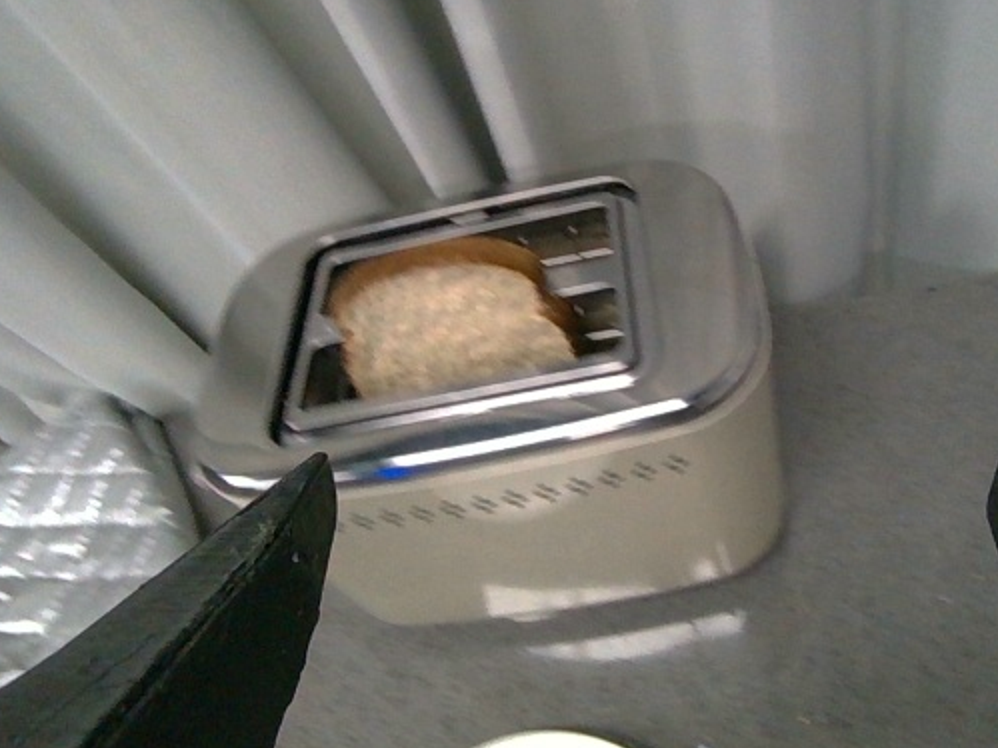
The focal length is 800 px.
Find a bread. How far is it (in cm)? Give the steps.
Position in the image: (455, 313)
Opposite edges: (342, 335), (550, 294)
Size in pixels = √((550 - 342)² + (335 - 294)²) = 212 px
True size ≈ 9.2 cm
Depth = focal length · true size / size in pixels = 800 · 9.2 / 212 = 34.7 cm
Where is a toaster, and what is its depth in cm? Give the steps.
Position in the image: (611, 477)
Opposite edges: (185, 470), (769, 351)
Size in pixels = √((769 - 185)² + (470 - 351)²) = 596 px
True size ≈ 24.8 cm
Depth = focal length · true size / size in pixels = 800 · 24.8 / 596 = 33.3 cm
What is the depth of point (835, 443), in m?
0.468
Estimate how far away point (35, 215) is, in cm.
47.2
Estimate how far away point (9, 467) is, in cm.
56.9
